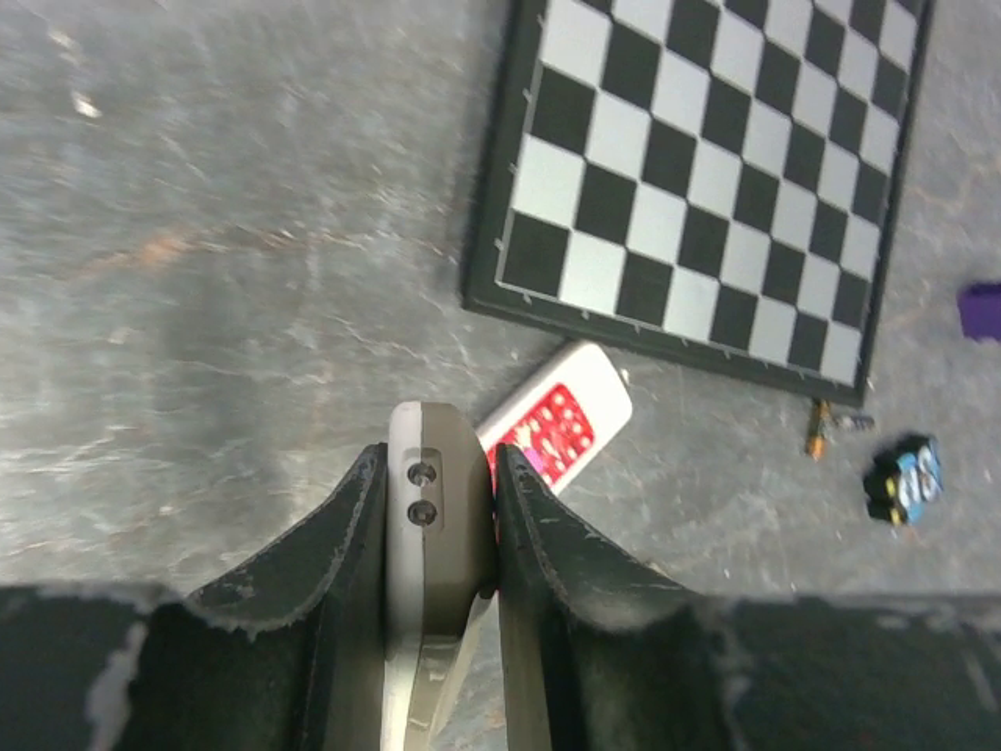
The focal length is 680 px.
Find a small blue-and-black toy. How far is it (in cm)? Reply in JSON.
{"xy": [906, 479], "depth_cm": 49.3}
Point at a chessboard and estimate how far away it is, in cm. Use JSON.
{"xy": [718, 172], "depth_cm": 37.2}
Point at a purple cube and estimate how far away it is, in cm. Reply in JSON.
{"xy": [993, 309], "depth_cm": 52.1}
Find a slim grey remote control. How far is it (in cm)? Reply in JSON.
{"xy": [437, 501], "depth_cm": 12.3}
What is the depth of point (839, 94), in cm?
41.7
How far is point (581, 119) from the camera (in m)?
0.327
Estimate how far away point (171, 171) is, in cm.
26.3
